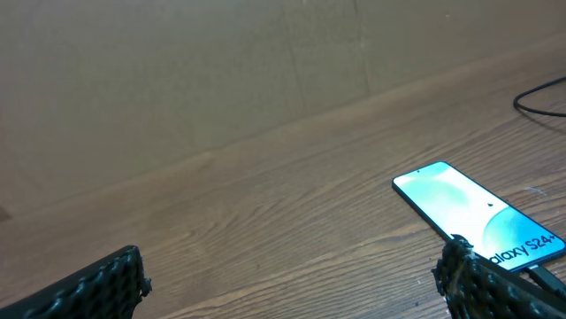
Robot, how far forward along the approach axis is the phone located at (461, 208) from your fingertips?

Roughly 17.2 cm

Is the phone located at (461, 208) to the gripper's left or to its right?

Right

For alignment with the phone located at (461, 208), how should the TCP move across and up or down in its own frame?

18.4 cm right; 10.2 cm down

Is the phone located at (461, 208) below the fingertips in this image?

No

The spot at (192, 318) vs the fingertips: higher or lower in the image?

Lower

